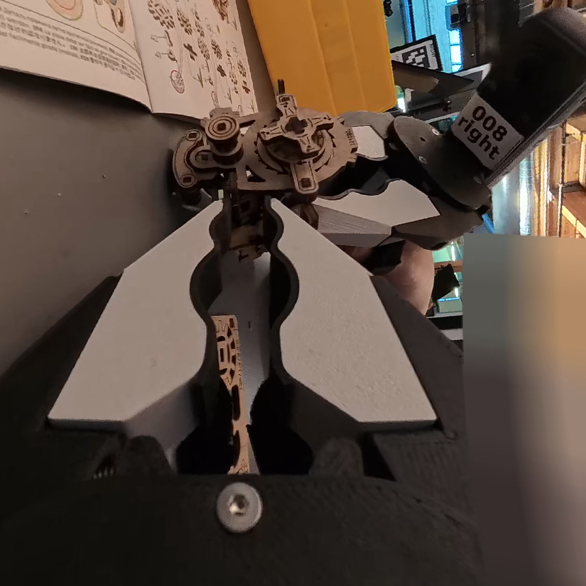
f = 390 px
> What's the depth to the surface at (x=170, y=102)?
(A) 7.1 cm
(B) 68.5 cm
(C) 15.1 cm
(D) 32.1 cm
(C) 15.1 cm
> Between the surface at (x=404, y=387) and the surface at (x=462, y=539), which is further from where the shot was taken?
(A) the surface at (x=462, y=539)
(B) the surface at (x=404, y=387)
(B) the surface at (x=404, y=387)
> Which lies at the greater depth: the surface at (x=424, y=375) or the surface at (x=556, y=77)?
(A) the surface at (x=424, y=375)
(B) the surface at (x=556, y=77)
(B) the surface at (x=556, y=77)
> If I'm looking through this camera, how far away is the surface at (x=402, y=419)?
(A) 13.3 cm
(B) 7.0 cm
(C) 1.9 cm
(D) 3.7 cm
(B) 7.0 cm
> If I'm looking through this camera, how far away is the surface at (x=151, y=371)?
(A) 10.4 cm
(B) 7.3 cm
(B) 7.3 cm
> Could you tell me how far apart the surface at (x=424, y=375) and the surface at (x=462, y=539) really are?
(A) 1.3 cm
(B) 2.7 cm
(B) 2.7 cm
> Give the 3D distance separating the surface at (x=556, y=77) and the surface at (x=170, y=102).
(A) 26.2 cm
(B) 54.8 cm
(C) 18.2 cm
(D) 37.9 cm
(C) 18.2 cm
